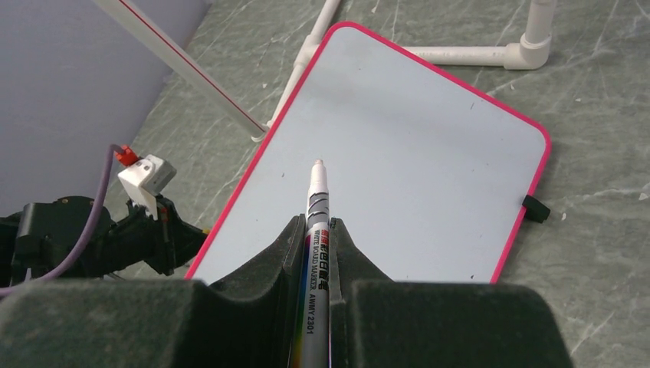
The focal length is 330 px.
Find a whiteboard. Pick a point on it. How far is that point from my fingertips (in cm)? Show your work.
Where the fingertips would meet: pixel (318, 224), depth ≈ 14.9 cm
Whiteboard: pixel (434, 155), depth ≈ 35.3 cm
Forward = object depth - fingertip depth = 35.3 - 14.9 = 20.4 cm
Right of the fingertips ≈ 11.5 cm
Down from the fingertips ≈ -4.8 cm
Distance = sqrt(forward^2 + right^2 + down^2) = sqrt(20.4^2 + 11.5^2 + (-4.8)^2) = 23.9 cm
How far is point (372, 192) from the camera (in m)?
0.342
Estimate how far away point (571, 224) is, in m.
0.357
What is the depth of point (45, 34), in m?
0.635
